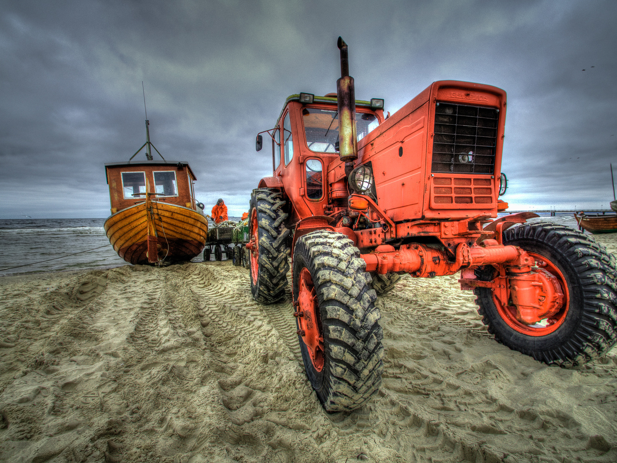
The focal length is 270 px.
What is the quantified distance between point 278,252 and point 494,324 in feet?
8.07

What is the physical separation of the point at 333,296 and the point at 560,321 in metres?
1.98

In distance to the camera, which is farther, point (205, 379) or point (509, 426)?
point (205, 379)

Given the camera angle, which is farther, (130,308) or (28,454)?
(130,308)

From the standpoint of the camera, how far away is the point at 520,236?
96.5 inches

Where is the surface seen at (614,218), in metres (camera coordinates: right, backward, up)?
(12.89, -11.58, 0.54)

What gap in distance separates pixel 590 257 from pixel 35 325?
216 inches

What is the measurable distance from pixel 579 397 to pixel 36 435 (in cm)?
339

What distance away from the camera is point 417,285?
491 cm

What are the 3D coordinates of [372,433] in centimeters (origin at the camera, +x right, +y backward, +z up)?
(39, -162, -121)

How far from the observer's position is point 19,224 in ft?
143

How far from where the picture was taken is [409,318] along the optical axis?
134 inches

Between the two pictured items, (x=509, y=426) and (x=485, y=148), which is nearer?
(x=509, y=426)

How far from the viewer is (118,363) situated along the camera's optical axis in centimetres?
228

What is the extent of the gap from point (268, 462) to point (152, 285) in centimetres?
467

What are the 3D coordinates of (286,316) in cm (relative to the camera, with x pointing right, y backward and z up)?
(-30, -350, -110)

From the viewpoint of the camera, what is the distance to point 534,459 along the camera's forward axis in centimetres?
142

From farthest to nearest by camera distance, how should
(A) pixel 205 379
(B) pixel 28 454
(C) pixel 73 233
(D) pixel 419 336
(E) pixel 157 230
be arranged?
1. (C) pixel 73 233
2. (E) pixel 157 230
3. (D) pixel 419 336
4. (A) pixel 205 379
5. (B) pixel 28 454

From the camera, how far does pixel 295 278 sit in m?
2.39

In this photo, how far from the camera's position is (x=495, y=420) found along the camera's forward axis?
170cm

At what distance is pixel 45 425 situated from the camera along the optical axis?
5.14ft

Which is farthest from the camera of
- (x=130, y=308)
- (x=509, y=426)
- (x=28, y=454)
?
(x=130, y=308)

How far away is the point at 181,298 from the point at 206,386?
2602 millimetres
